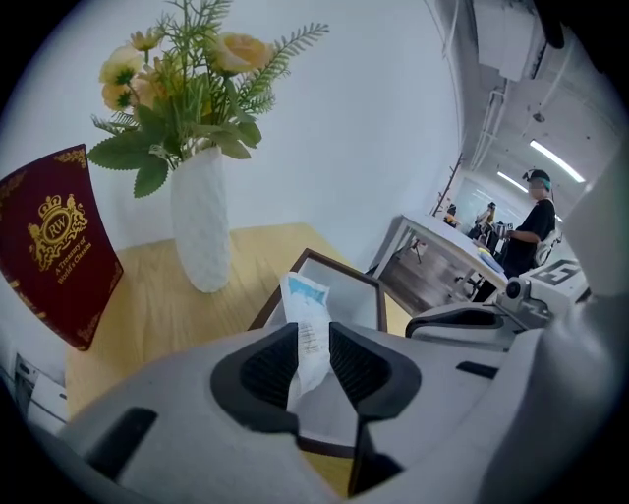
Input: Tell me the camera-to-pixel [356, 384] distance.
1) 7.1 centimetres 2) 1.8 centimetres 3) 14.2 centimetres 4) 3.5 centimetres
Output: 1
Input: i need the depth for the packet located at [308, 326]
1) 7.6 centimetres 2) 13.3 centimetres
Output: 2
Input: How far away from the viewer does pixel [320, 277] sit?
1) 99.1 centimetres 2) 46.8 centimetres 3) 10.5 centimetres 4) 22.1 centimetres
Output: 4
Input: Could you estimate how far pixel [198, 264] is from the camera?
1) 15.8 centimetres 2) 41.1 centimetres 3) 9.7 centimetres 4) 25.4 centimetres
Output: 1
